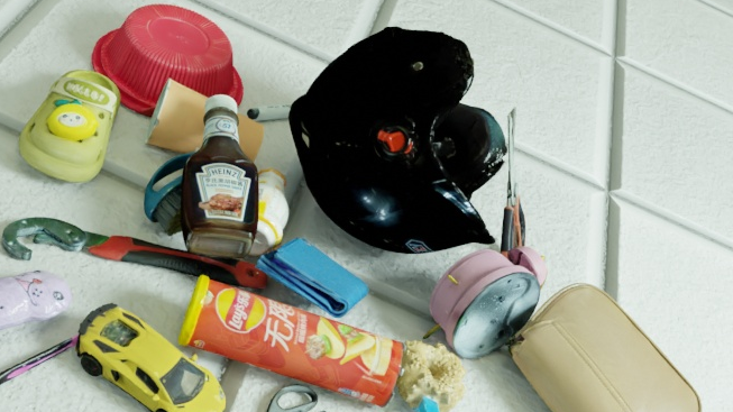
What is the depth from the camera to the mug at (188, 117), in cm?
118.4
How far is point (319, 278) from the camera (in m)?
1.050
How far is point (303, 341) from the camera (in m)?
0.972
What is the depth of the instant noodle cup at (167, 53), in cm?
126.5
